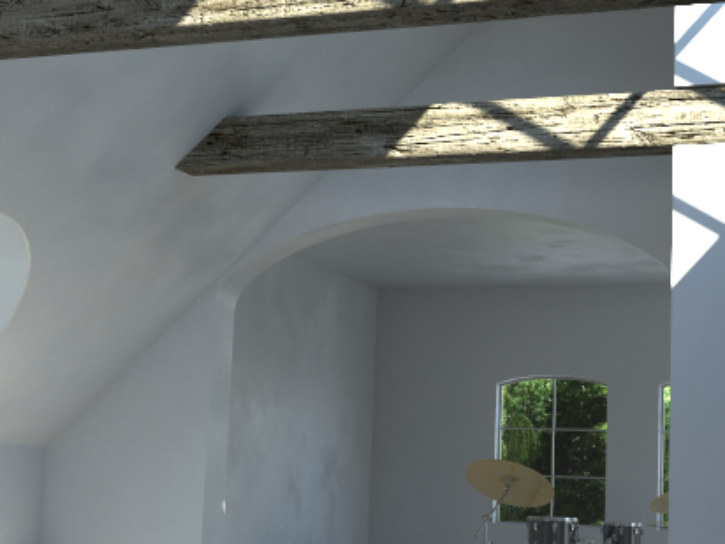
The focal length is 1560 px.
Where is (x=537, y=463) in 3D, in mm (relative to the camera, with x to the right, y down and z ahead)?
(1482, 1624, 13185)

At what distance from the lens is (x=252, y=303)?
11.4m

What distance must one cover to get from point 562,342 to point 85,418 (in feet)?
17.9

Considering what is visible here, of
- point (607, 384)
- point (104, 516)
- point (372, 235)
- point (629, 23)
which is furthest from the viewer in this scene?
point (607, 384)

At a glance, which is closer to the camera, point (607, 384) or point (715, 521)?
point (715, 521)

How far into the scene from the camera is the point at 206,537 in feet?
27.8

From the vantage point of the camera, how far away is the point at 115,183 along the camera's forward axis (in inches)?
281

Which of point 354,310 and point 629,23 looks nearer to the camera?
point 629,23

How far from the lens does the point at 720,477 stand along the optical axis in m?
6.23

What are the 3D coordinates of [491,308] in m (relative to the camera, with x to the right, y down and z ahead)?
(1.11, 0.32, 13.43)

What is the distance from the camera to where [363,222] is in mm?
8488

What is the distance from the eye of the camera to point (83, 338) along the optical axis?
8.13 metres

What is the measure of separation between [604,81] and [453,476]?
6012 millimetres

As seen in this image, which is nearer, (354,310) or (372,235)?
(372,235)

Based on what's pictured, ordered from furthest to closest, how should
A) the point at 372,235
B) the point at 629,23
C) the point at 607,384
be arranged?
the point at 607,384
the point at 372,235
the point at 629,23

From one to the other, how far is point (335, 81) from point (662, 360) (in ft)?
19.5

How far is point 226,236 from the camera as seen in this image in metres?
8.28

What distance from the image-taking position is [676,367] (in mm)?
6361

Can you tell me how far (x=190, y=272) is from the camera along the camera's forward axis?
328 inches

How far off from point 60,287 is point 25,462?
5.02ft

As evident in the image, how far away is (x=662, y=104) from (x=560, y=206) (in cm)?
147

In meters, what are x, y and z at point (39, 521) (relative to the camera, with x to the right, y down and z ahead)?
(-1.82, 1.41, 8.77)

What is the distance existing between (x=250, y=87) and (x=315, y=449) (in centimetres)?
570
